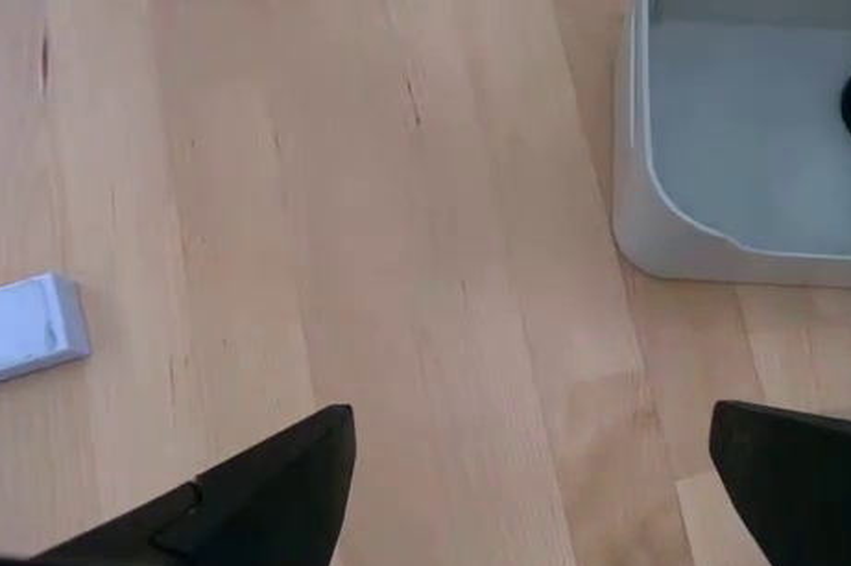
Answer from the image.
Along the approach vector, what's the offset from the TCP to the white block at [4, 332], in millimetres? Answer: 129
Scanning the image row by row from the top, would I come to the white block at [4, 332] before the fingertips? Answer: yes
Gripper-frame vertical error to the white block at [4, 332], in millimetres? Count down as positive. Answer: 29
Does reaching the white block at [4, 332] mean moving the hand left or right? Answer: left
